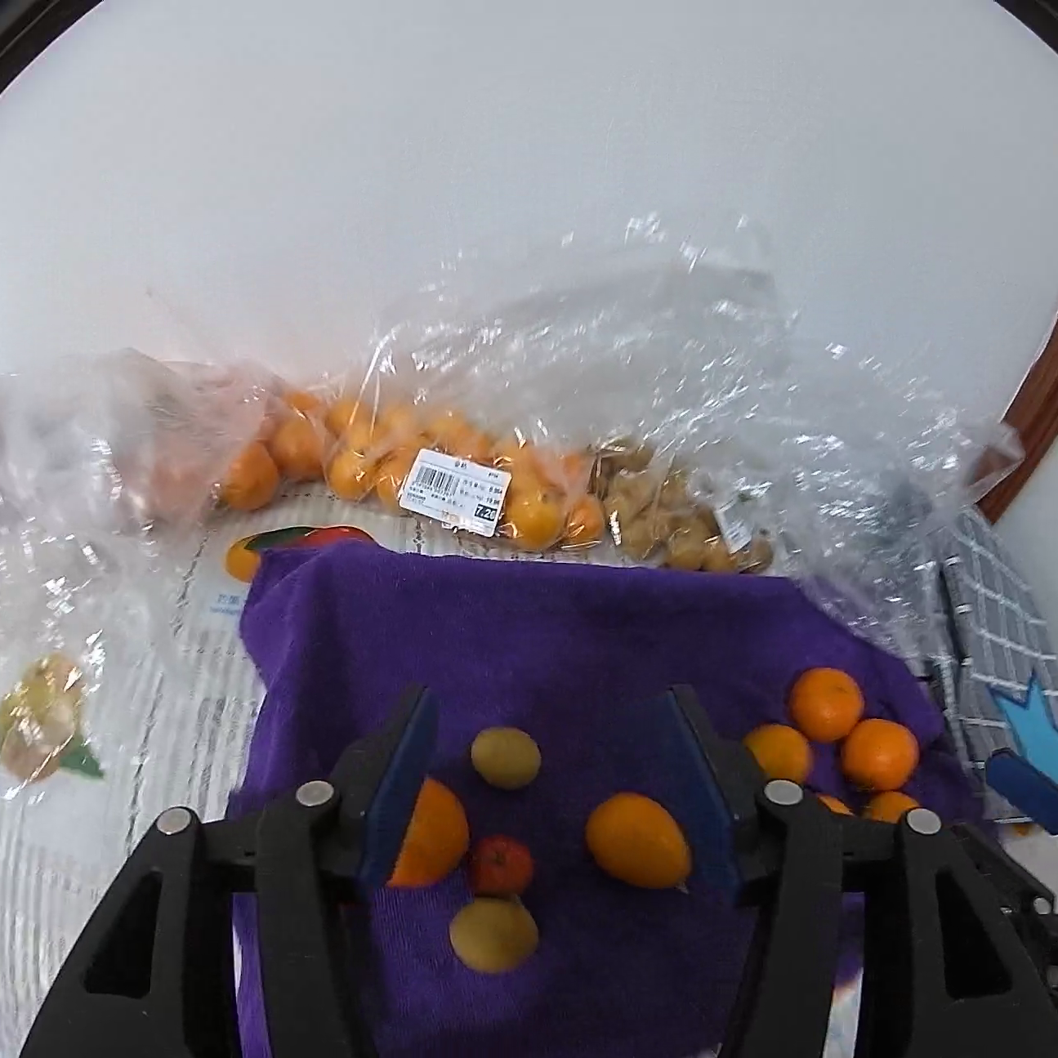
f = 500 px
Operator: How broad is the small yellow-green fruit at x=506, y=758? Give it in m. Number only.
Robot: 0.026
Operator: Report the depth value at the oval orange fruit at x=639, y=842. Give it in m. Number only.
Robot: 0.154
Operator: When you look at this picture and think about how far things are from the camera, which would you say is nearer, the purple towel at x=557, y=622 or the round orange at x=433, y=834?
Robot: round orange
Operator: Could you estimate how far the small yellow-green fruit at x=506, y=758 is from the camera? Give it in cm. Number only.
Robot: 17.7
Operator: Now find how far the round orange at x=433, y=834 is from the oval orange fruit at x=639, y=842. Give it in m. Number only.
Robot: 0.070
